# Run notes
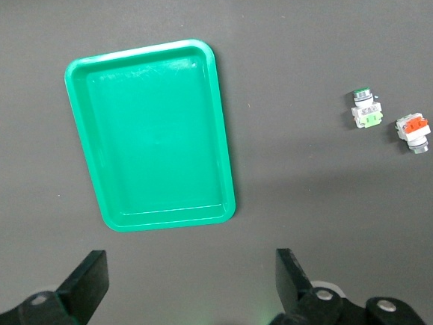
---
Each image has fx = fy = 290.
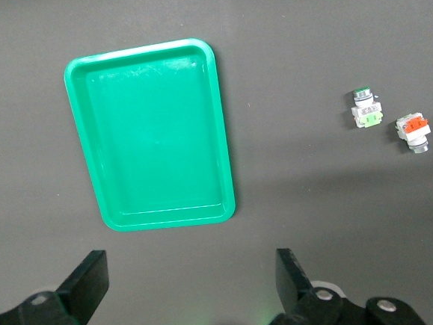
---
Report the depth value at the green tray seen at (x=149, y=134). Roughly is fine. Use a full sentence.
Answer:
From the lens, the green tray seen at (x=149, y=134) is about 54 cm away.
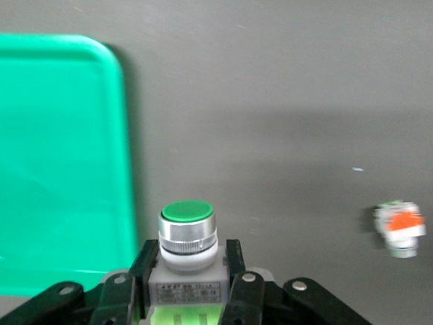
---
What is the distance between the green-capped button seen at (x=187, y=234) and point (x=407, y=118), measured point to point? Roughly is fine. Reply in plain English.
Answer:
Straight-line distance, the green-capped button seen at (x=187, y=234) to point (x=407, y=118): 30 cm.
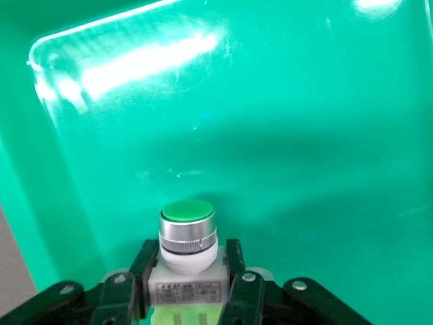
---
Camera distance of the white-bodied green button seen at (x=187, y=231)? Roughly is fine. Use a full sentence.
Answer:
By my estimate, the white-bodied green button seen at (x=187, y=231) is 13 cm from the camera.
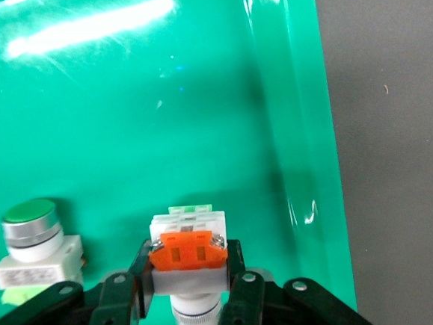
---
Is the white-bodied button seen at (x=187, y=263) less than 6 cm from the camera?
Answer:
no
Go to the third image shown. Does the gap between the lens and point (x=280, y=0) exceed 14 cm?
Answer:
yes
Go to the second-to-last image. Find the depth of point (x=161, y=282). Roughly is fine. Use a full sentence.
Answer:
The depth at point (x=161, y=282) is 13 cm.
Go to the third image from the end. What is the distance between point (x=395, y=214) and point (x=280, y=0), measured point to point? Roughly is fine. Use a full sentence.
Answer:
The Euclidean distance from point (x=395, y=214) to point (x=280, y=0) measures 26 cm.
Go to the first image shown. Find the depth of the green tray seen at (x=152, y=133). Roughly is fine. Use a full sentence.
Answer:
The camera is separated from the green tray seen at (x=152, y=133) by 54 cm.
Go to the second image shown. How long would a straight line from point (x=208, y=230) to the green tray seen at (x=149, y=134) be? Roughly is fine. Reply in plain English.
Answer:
Straight-line distance, point (x=208, y=230) to the green tray seen at (x=149, y=134): 23 cm.
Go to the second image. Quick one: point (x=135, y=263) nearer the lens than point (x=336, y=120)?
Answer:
no
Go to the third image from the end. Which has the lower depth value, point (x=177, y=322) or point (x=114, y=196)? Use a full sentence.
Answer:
Of point (x=114, y=196) and point (x=177, y=322), the one nearer the lens is point (x=177, y=322).
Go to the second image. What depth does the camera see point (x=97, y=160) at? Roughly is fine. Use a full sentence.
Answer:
From the lens, point (x=97, y=160) is about 54 cm away.
